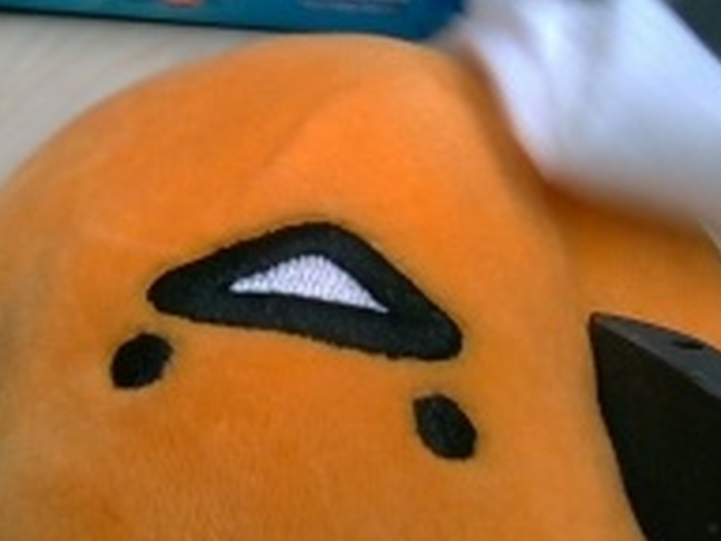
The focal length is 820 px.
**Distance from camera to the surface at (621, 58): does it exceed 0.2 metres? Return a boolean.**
False

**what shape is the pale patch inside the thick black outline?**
a flattened triangle

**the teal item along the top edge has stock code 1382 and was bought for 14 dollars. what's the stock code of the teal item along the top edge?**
1382

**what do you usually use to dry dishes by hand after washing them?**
a dish towel

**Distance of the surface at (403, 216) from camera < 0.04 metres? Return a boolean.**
False

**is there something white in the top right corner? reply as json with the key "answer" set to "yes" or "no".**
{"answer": "yes"}

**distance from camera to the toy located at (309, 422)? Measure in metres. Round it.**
0.08 metres

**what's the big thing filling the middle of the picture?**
it's an orange plush toy with a stitched face.

